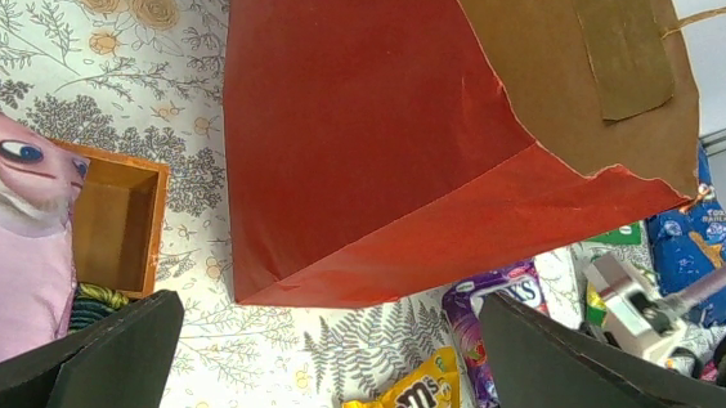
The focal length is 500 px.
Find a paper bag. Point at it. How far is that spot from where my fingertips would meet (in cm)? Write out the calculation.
Where the fingertips would meet: at (328, 300), depth: about 14.9 cm
Paper bag: at (460, 98), depth: about 17.7 cm
Forward = object depth - fingertip depth = 17.7 - 14.9 = 2.8 cm
Right of the fingertips: about 4.6 cm
Down from the fingertips: about -6.8 cm
Distance = sqrt(forward^2 + right^2 + down^2) = sqrt(2.8^2 + 4.6^2 + (-6.8)^2) = 8.7 cm
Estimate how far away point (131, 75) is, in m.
0.381
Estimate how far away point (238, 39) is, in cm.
32.5
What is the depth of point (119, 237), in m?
0.342
